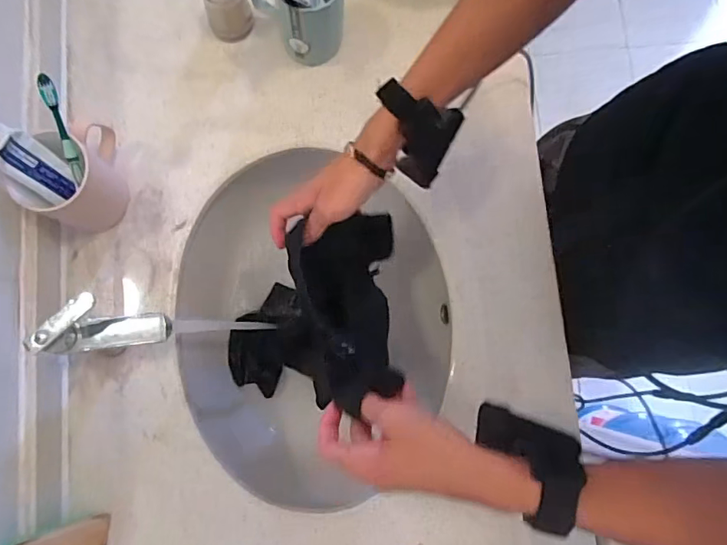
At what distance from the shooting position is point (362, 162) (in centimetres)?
43.2

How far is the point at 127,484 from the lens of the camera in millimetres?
533

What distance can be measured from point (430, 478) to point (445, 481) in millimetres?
11

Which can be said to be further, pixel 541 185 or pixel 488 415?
pixel 541 185

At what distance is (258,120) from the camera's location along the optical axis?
1.980 ft

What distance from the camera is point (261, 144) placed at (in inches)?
23.56

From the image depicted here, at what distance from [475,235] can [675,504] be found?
0.34 meters

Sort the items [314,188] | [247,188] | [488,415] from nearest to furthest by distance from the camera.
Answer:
[488,415], [314,188], [247,188]

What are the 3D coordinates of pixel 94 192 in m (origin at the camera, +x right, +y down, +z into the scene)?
(-0.306, -0.091, 0.540)

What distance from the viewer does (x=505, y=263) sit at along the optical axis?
59.4cm

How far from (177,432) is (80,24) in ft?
1.71

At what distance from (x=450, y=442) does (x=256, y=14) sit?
0.54m

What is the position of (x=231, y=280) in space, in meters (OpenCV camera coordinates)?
(-0.196, 0.012, 0.719)

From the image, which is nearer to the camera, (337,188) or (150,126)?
(337,188)

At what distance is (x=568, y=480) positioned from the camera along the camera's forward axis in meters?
0.35

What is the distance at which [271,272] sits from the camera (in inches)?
29.09

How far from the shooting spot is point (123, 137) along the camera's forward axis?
0.58 meters

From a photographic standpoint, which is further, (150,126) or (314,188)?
(150,126)

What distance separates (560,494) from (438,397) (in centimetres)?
28.1

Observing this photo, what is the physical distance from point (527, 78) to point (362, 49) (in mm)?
206

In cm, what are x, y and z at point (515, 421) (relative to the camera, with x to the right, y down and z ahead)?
(12.1, 12.0, 39.9)

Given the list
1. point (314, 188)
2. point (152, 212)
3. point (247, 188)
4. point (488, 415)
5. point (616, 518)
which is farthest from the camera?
point (247, 188)

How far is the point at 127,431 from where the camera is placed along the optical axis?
54.3cm
